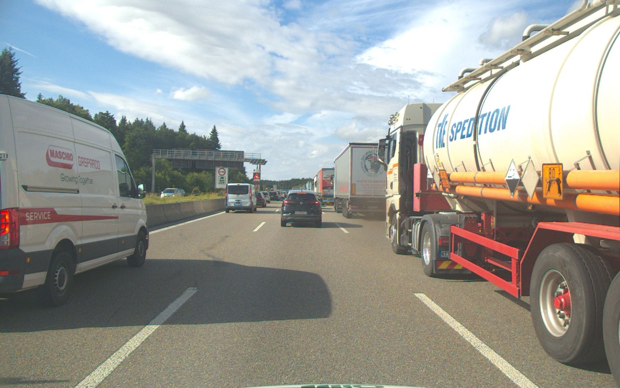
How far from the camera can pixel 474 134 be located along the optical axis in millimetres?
7889

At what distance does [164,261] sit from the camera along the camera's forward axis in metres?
11.2

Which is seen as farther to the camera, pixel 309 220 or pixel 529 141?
pixel 309 220

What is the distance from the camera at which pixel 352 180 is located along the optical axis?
2793 cm

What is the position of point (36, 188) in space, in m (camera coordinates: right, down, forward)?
(-3.33, -0.03, 6.24)

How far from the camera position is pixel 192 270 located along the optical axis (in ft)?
33.1

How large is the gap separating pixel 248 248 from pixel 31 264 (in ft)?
28.1

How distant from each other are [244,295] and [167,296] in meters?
1.11

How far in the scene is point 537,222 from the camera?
7.96 metres

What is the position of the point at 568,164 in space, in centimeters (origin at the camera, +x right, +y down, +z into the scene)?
(255, -25, 525)

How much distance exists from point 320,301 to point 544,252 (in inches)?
123

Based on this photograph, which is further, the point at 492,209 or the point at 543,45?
the point at 492,209

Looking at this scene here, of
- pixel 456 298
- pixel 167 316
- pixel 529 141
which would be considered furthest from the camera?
pixel 456 298

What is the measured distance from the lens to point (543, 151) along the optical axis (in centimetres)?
567

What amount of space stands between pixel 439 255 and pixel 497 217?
1.35 meters

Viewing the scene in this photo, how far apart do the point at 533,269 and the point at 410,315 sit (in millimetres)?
1699

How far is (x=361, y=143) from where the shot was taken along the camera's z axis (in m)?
28.0

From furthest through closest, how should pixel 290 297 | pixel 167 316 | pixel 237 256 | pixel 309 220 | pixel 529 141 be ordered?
pixel 309 220 → pixel 237 256 → pixel 290 297 → pixel 167 316 → pixel 529 141

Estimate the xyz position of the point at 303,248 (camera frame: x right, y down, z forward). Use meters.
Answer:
(-0.31, 1.48, 14.08)

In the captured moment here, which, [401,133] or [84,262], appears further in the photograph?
[401,133]

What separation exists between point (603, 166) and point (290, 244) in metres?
11.0

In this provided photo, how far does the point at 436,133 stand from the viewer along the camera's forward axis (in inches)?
389

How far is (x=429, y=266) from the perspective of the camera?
31.5 feet
